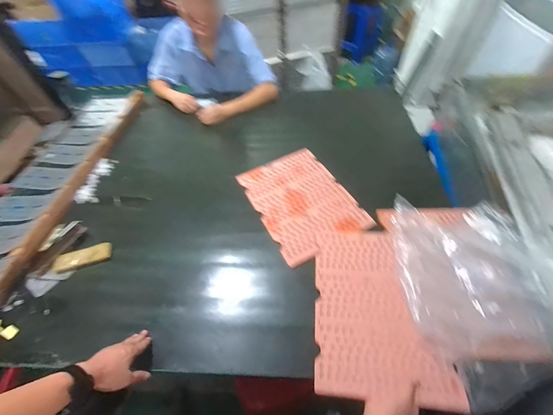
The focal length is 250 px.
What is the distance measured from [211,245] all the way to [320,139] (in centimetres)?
74.9

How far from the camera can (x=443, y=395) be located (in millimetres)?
470

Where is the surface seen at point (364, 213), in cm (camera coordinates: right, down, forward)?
(26.1, 1.8, 74.8)

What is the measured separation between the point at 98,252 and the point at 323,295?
2.042 feet

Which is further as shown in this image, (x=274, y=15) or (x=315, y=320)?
(x=274, y=15)

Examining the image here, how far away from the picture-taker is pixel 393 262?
65.2 cm

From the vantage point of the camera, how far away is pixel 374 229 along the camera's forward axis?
0.72 meters

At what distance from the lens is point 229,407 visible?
38.75 inches

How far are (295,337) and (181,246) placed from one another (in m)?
0.41

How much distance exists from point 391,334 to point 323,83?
1123 millimetres

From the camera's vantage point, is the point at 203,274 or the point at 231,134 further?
the point at 231,134

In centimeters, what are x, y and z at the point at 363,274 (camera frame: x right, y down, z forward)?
(21.8, 17.0, 63.0)

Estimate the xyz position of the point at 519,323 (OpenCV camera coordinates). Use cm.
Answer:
(50.3, 24.1, 51.9)

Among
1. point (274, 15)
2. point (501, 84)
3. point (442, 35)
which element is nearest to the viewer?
point (501, 84)

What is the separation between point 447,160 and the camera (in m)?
1.15

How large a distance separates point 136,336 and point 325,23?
222.9 centimetres

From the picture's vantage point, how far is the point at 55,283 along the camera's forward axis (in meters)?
0.67

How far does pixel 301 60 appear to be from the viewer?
6.644 ft

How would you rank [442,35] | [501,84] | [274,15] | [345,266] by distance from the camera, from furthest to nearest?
1. [274,15]
2. [442,35]
3. [501,84]
4. [345,266]

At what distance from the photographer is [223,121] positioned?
1.09 meters

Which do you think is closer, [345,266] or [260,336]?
[260,336]

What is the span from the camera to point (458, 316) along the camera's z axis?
52.3cm

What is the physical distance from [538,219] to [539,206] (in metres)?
0.04
